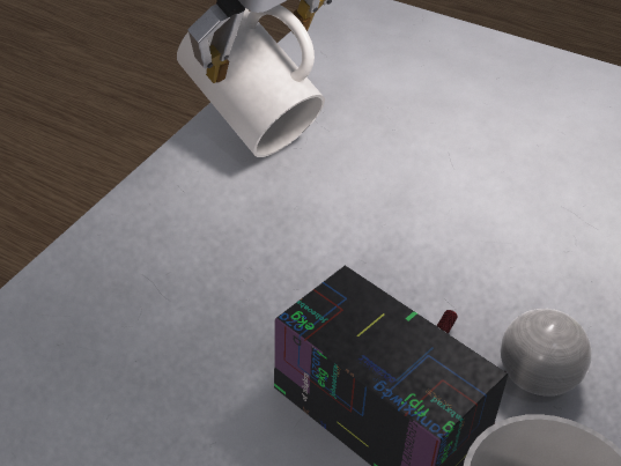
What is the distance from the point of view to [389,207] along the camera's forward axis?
76.5 cm

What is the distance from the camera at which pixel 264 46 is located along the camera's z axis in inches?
29.91

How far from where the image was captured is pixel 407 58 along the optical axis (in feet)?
3.04

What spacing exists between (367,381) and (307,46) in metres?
0.30

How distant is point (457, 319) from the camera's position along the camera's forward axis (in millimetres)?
681

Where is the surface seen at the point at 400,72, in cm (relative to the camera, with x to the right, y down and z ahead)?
(8.6, -15.5, 90.7)

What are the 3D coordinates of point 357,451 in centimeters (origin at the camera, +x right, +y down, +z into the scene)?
(2.9, 13.7, 59.2)

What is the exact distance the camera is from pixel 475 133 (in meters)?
0.84

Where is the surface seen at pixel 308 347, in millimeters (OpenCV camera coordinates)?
(-2, 69, 570)

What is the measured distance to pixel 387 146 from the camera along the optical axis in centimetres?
82.4

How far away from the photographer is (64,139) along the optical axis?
1780 millimetres

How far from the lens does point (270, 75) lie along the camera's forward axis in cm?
74.7

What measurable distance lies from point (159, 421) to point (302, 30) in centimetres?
32.4

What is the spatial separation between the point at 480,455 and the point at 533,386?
0.14m

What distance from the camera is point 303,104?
803 millimetres
